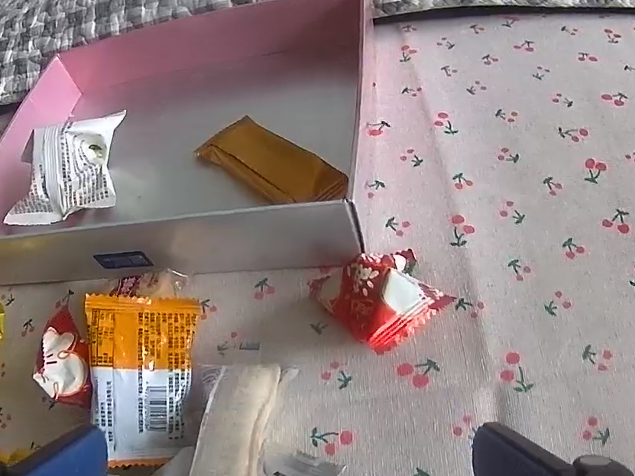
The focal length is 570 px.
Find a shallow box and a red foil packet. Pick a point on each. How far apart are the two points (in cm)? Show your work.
Shallow box: pixel (279, 62), depth ≈ 38.1 cm
Red foil packet: pixel (380, 303), depth ≈ 21.9 cm
Difference across the image ≈ 17.5 cm
Depth difference = 38.1 - 21.9 = 16.2 cm
Straight-line distance = √(difference across the image² + depth difference²) = √(17.5² + 16.2²) = 23.8 cm
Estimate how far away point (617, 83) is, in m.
0.30
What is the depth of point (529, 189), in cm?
27.5
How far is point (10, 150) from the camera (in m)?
0.36
